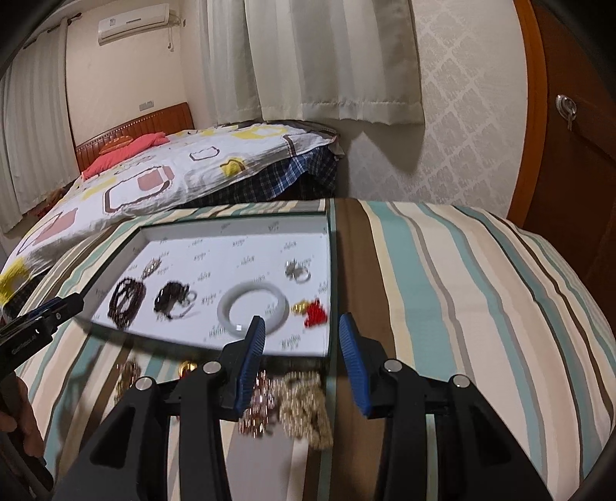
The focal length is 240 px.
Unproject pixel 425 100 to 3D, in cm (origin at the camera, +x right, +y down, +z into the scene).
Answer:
(39.5, -51.9, 53.3)

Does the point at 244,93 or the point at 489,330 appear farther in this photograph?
the point at 244,93

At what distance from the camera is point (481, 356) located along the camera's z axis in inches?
6.22

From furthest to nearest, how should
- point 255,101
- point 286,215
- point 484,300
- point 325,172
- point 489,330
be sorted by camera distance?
point 255,101 > point 325,172 > point 286,215 > point 484,300 > point 489,330

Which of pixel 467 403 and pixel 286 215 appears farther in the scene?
pixel 286 215

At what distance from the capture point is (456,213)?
14.88 inches

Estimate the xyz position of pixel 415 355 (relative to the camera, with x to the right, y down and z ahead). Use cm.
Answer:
(9.8, 7.8, 17.4)

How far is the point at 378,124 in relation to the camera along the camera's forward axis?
0.718 meters

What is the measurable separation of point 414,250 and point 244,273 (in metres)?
0.219

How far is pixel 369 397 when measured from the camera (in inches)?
2.60

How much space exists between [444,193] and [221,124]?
4.658 ft

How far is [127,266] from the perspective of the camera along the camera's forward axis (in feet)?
1.023

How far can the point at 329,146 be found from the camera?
88.1 centimetres

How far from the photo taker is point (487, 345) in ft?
0.540

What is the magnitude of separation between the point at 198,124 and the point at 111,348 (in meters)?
2.660

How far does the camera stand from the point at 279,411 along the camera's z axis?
0.148 m

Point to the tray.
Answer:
(326,246)

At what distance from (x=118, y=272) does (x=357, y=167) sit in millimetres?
911
